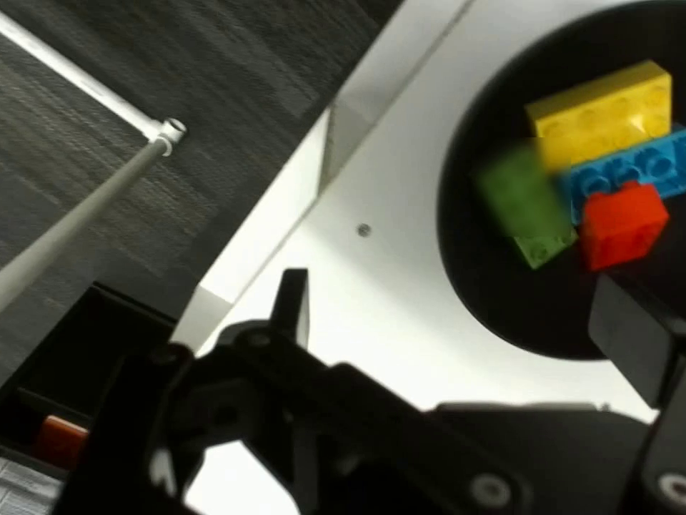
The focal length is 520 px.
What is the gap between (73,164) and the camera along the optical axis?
1.173m

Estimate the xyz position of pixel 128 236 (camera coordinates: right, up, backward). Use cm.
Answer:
(-50.8, 5.0, -125.5)

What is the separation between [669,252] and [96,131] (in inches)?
44.76

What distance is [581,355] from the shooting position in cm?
27.8

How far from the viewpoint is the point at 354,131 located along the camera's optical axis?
0.536 m

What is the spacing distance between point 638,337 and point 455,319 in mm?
214

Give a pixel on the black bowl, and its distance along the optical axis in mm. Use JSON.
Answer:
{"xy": [486, 300], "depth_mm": 272}

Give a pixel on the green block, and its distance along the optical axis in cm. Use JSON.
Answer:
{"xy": [539, 247], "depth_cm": 28.5}

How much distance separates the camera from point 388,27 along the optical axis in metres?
0.554

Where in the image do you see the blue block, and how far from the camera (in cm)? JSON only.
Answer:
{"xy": [637, 167], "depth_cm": 26.0}

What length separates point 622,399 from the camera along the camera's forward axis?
37.4 cm

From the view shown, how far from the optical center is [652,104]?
242 millimetres

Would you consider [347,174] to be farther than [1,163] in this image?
No

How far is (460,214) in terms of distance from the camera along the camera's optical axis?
26.2 cm

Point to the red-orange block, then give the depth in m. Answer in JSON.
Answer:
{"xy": [624, 225], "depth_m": 0.253}

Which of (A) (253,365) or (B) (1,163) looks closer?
(A) (253,365)

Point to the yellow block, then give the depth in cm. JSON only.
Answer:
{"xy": [607, 118], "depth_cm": 24.7}

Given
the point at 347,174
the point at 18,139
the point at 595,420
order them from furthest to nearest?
the point at 18,139 > the point at 347,174 > the point at 595,420

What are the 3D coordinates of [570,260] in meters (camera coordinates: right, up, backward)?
(0.135, -0.001, -0.308)

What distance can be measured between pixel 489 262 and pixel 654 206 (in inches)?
3.28

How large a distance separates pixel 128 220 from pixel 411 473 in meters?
1.277

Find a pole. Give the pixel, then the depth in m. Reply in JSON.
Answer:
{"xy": [57, 229], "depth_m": 0.749}

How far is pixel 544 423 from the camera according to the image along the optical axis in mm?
91
